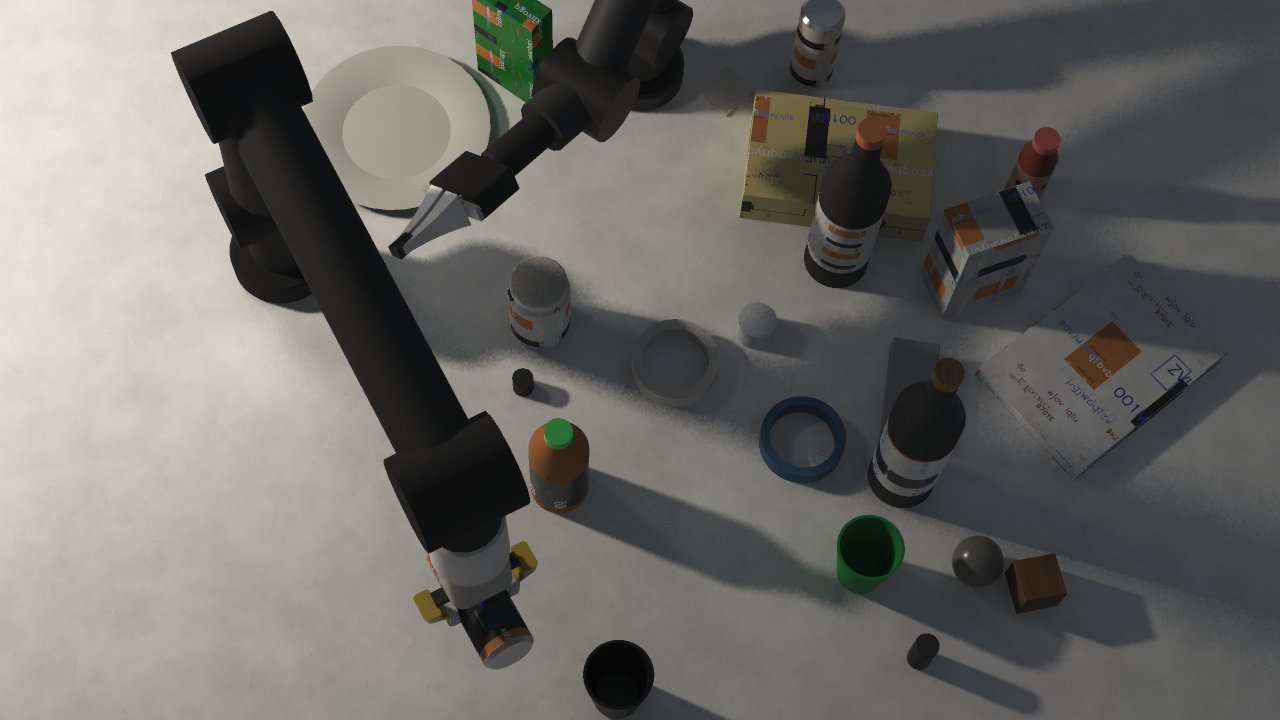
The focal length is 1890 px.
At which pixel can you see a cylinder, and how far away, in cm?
(756, 325), 216.7 cm

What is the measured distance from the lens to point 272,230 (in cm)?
205.6

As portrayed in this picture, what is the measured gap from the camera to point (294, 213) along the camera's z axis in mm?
1644

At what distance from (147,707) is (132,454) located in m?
0.289

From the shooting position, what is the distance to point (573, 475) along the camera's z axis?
78.86 inches

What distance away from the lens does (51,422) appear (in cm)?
212.8

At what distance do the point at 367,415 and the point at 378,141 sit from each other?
0.354 m

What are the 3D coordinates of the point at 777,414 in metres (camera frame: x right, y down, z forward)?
(0.155, 0.061, 2.133)

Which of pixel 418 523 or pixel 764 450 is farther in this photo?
pixel 764 450

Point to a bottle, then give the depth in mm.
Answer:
(1037, 160), 2180 mm

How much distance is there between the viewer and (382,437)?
2133mm

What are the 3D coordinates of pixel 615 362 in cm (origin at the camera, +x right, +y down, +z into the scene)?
(-2.8, 0.3, 217.9)

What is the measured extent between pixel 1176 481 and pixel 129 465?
46.34 inches

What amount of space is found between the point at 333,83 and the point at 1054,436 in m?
0.954

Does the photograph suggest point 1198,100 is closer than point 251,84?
No

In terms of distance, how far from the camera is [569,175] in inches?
89.54

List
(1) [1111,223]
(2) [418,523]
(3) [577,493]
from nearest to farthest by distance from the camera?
(2) [418,523] → (3) [577,493] → (1) [1111,223]

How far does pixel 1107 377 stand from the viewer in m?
2.168

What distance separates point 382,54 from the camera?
2316mm
